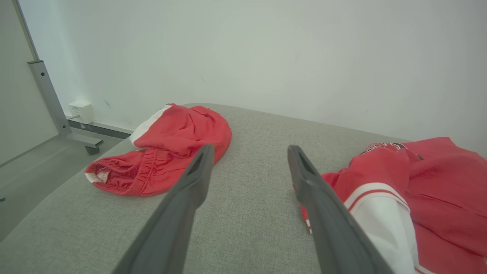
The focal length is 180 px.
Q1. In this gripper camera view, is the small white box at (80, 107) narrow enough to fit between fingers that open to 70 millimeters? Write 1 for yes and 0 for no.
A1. 0

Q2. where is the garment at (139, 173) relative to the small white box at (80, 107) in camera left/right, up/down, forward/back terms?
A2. Right: 599 millimeters; down: 204 millimeters; back: 560 millimeters

